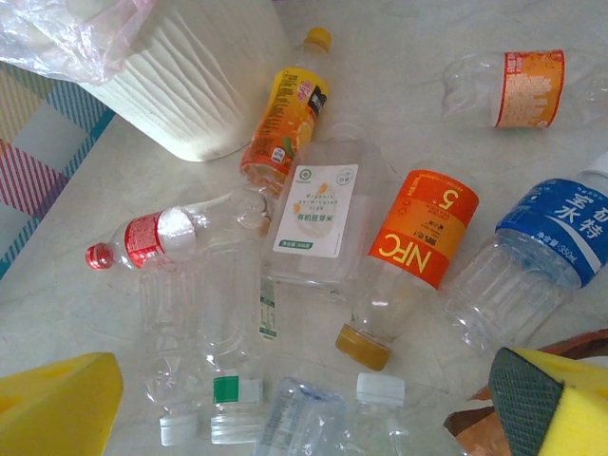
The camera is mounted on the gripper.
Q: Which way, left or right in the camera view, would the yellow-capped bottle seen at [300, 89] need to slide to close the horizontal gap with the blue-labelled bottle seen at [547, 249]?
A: right
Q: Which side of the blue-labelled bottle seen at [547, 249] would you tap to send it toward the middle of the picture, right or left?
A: right
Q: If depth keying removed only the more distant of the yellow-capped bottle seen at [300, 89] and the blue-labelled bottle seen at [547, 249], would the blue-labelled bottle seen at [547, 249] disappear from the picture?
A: no
